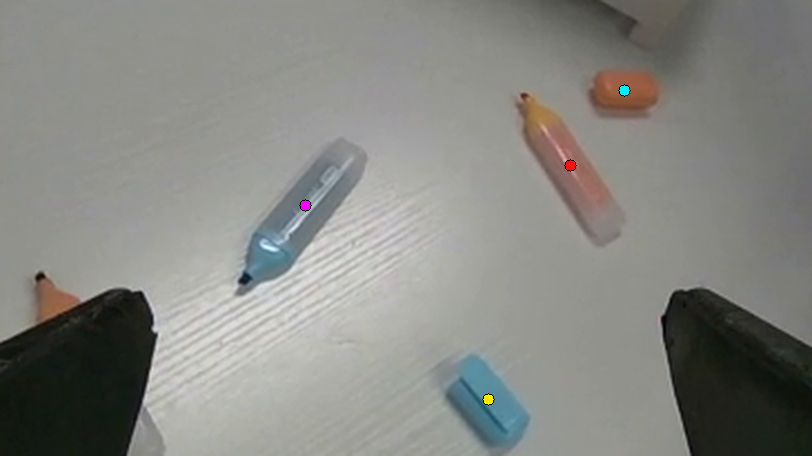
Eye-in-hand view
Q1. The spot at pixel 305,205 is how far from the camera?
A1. roughly 45.2 centimetres

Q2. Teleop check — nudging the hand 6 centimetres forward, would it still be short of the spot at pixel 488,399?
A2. yes

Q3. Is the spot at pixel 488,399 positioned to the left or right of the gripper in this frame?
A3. right

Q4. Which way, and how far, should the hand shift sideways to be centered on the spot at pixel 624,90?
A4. right 12.3 centimetres

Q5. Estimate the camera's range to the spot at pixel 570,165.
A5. roughly 51.3 centimetres

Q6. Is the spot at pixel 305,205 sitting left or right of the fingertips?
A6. left

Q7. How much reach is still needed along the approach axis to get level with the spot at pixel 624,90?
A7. roughly 32.4 centimetres

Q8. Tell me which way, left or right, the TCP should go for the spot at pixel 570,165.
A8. right

